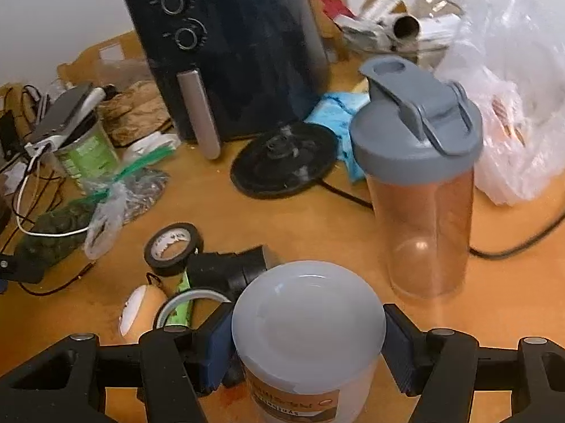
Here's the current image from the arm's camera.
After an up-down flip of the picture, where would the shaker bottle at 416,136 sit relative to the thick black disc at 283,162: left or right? Right
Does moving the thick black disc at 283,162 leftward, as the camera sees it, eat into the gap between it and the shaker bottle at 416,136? No
